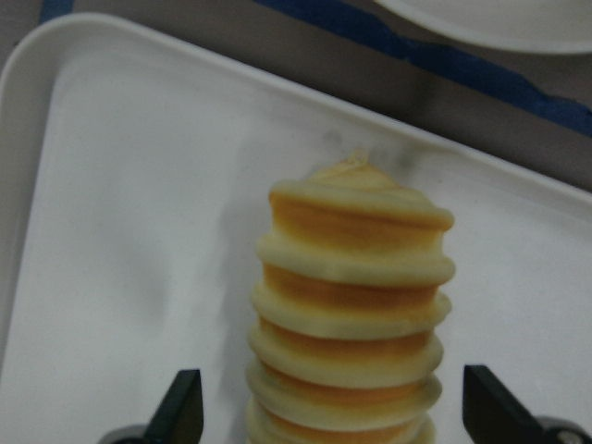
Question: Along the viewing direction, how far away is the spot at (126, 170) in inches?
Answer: It's about 6.2 inches away.

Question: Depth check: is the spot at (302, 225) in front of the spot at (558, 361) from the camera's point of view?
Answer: Yes.

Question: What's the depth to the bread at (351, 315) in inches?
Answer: Estimated at 4.6 inches.

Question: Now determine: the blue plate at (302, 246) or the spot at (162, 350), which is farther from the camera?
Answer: I can't see the blue plate here.

